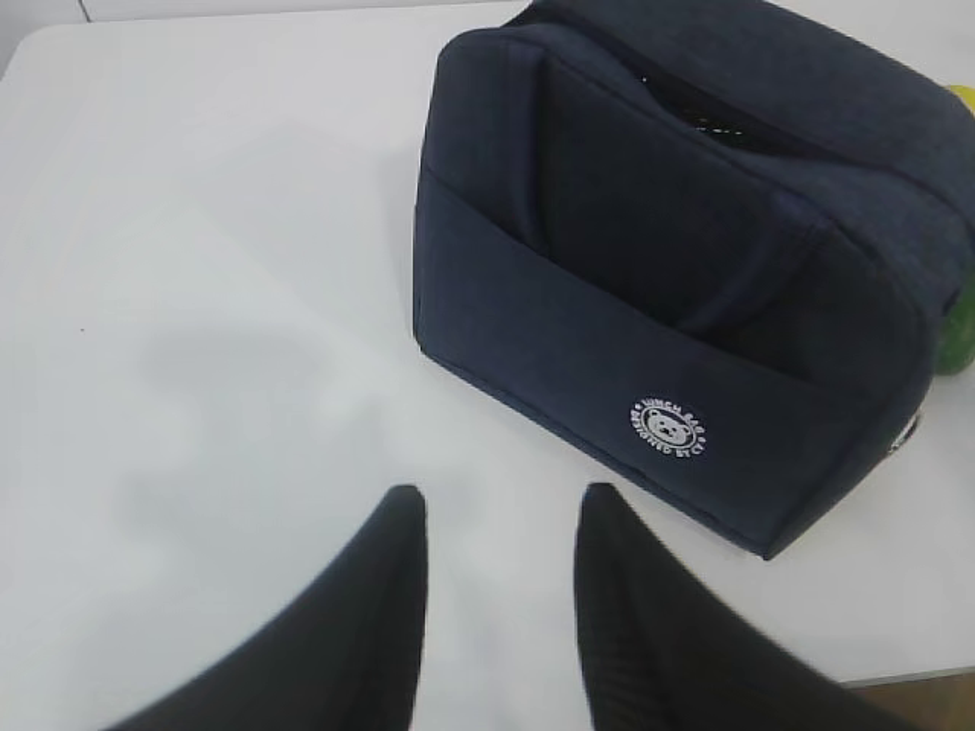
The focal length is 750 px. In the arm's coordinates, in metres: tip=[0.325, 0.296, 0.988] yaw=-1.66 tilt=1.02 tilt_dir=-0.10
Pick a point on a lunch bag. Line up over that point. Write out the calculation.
Lunch bag: pixel (684, 290)
Going straight down, the gripper lands at: (482, 726)
Offset right in the picture ≈ 0.046 m
Offset up in the picture ≈ 0.077 m
Picture right, in the arm's axes = (cos(yaw), sin(yaw)) = (cos(-1.66), sin(-1.66)) = (-0.089, -0.996)
Picture up, in the arm's axes = (-sin(yaw), cos(yaw)) = (0.996, -0.089)
Move = offset right × picture right + offset up × picture up = 0.046 × (-0.089, -0.996) + 0.077 × (0.996, -0.089) = (0.073, -0.053) m
New position = tip + move = (0.325, 0.296) + (0.073, -0.053) = (0.398, 0.243) m
Length of the move = √(0.073² + (-0.053)²) = 0.090 m
Lined up to begin with (within 0.02 m)? 0.090 ≥ 0.02, so no
